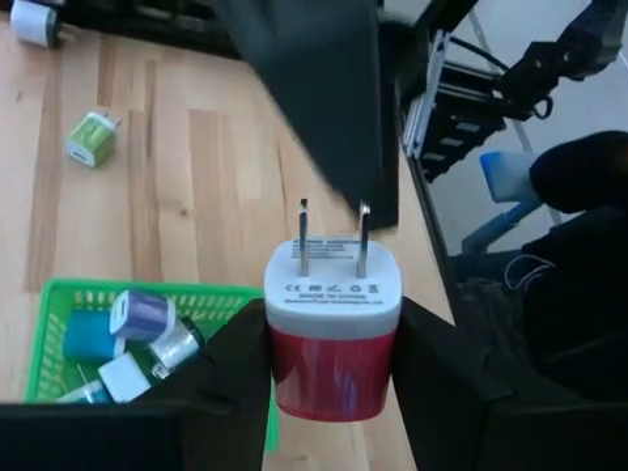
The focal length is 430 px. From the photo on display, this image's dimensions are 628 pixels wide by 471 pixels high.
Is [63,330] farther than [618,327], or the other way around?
[618,327]

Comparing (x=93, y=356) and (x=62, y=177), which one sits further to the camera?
(x=62, y=177)

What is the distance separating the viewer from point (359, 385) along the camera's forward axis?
0.293 ft

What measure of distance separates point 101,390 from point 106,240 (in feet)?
0.416

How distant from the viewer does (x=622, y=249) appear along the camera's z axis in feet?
2.187

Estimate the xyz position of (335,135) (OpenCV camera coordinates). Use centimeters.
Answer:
(0.4, -2.1, 9.1)

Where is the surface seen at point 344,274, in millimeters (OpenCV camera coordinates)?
(6, 8, 91)

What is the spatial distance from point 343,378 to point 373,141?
5.0cm

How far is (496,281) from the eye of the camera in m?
0.796

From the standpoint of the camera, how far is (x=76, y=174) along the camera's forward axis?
35.4 cm

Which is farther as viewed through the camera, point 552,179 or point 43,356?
point 552,179

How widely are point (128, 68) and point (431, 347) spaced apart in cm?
44.7

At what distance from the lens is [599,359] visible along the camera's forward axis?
636 millimetres

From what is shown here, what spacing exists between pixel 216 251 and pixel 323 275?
30.4 centimetres

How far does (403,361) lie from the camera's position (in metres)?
0.091

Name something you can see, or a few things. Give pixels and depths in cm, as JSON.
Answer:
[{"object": "green tray", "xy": [49, 295], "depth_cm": 25.7}]

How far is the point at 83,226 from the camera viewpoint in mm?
338

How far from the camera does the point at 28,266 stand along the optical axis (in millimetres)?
308
